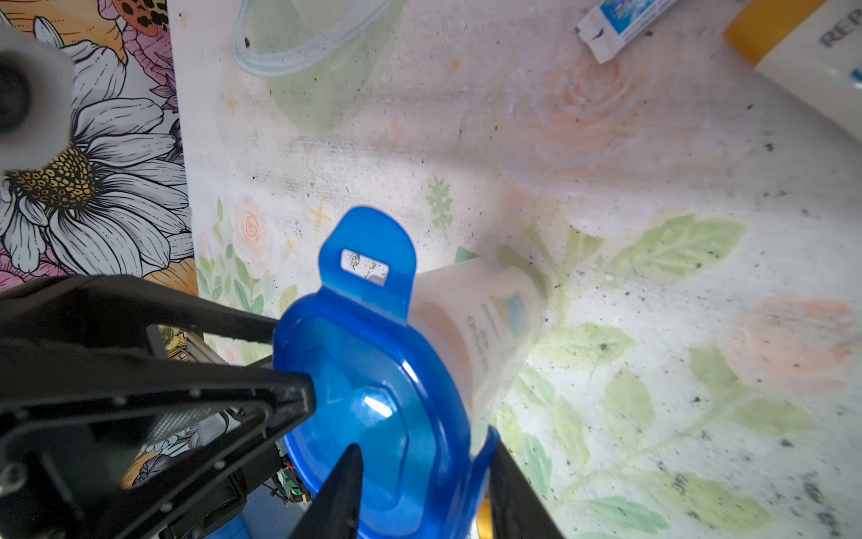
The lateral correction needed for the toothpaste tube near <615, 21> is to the right.
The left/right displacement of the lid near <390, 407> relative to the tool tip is 1.0 centimetres to the left.
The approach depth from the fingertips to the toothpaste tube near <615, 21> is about 12.7 centimetres.
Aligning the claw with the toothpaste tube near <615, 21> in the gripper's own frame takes 9.4 centimetres to the right and 12.9 centimetres up.
